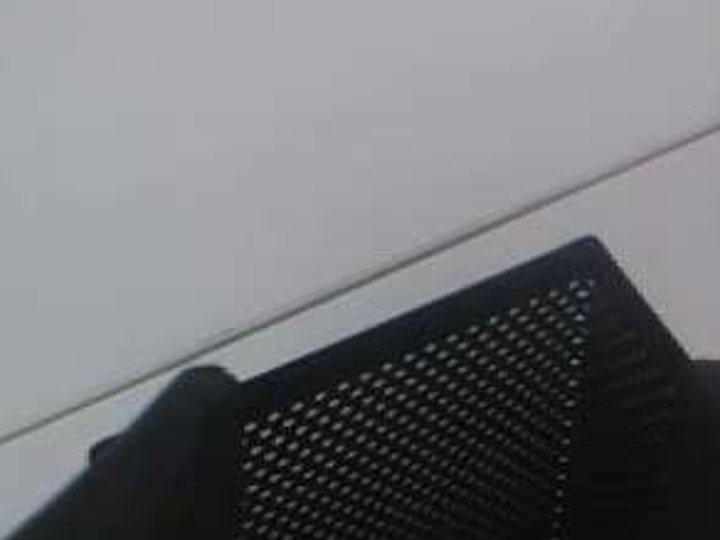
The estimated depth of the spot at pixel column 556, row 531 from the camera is 219 mm.
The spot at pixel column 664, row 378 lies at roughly 163 mm from the camera.
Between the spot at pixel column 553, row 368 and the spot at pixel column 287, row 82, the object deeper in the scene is the spot at pixel column 287, row 82.
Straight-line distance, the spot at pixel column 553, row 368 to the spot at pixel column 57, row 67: 225 mm.
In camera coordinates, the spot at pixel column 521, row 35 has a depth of 353 mm.
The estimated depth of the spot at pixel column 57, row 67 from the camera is 356 mm.
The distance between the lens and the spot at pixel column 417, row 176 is 321 mm.
